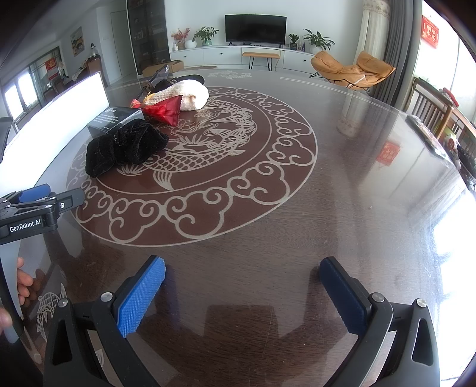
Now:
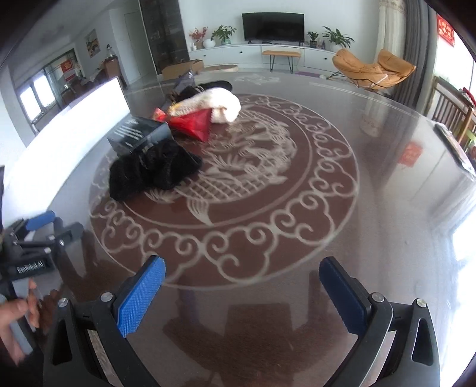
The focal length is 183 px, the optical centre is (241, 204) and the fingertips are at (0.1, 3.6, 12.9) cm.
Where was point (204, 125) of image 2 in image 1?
[174, 111]
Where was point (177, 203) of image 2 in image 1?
[144, 175]
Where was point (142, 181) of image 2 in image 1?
[114, 158]
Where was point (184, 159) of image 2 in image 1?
[152, 135]
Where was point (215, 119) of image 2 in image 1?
[185, 107]
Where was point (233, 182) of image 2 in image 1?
[195, 156]
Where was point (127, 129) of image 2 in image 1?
[105, 116]
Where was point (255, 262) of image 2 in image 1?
[210, 220]
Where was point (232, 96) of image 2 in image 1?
[202, 86]
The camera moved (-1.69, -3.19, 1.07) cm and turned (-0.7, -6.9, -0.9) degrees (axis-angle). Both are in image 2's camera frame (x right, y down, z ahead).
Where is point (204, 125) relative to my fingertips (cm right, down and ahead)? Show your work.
Same point in image 1: (174, 111)
Lens distortion: too large to triangulate
Estimated depth ≈ 20.7 cm
Right of the camera ≈ -4.5 cm
Down from the camera ≈ -9.7 cm
From the fingertips = (right, down, depth) - fingertips = (-4.5, -9.7, 20.7) - (0.1, 3.6, 12.9) = (-4.6, -13.3, 7.8) cm
Would the fingertips close on that exact spot? no
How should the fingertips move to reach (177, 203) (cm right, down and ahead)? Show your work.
Same point in image 1: (144, 175)
Lens distortion: too large to triangulate
Estimated depth ≈ 16.5 cm
Right of the camera ≈ -6.0 cm
Down from the camera ≈ 0.0 cm
From the fingertips = (right, down, depth) - fingertips = (-6.0, 0.0, 16.5) - (0.1, 3.6, 12.9) = (-6.1, -3.6, 3.6) cm
Would the fingertips close on that exact spot? no
